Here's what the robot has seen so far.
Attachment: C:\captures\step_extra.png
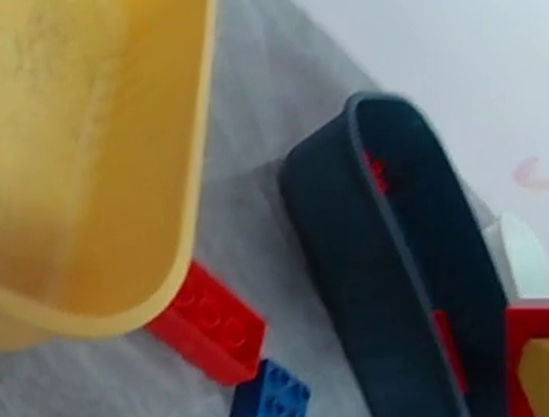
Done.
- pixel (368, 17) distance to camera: 22.2 inches
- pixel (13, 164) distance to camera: 9.6 inches
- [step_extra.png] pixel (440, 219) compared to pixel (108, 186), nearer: pixel (108, 186)
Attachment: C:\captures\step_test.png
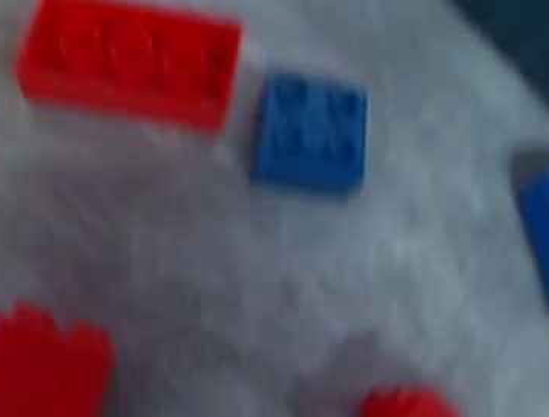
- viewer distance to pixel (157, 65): 7.3 inches
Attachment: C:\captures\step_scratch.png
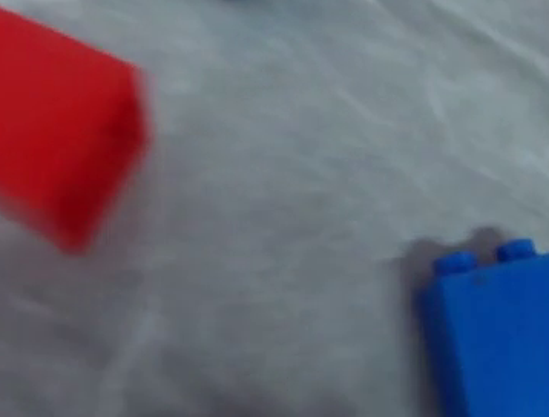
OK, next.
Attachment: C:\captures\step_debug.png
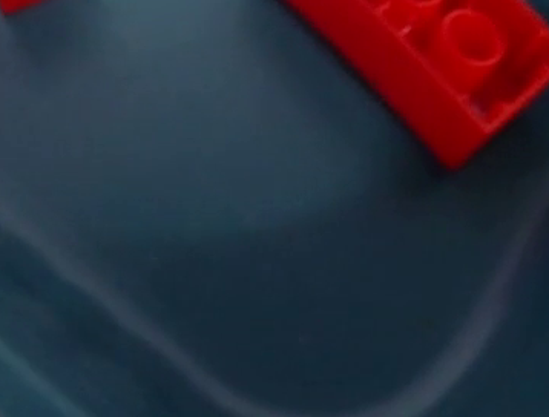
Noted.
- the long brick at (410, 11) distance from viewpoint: 4.7 inches
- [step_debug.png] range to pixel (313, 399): 4.4 inches
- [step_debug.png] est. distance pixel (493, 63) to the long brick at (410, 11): 0.7 inches
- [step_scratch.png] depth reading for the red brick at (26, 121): 4.3 inches
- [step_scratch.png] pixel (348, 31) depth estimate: 6.2 inches
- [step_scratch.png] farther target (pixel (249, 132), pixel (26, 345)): pixel (249, 132)
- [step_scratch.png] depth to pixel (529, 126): 6.1 inches
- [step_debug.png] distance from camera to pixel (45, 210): 4.6 inches
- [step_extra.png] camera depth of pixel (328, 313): 15.1 inches
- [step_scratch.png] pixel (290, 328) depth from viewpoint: 5.2 inches
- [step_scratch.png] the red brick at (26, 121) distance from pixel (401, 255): 3.2 inches
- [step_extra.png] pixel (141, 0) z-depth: 12.9 inches
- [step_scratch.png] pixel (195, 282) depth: 5.3 inches
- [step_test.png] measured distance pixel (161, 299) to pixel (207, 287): 0.6 inches
